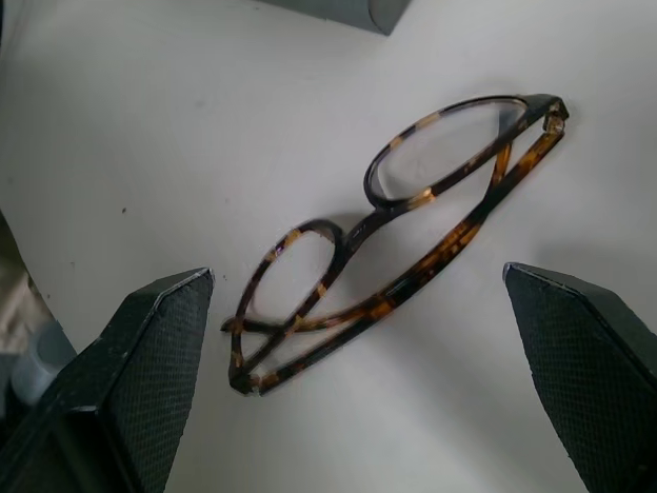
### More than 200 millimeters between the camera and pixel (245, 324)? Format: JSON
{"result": false}

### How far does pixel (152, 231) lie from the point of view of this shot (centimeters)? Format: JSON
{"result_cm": 18}

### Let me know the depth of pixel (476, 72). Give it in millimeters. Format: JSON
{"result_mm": 141}

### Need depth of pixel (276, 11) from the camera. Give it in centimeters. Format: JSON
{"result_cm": 19}

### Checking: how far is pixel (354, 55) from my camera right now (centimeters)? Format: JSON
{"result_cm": 17}

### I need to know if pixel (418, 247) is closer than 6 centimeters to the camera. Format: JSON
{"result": false}

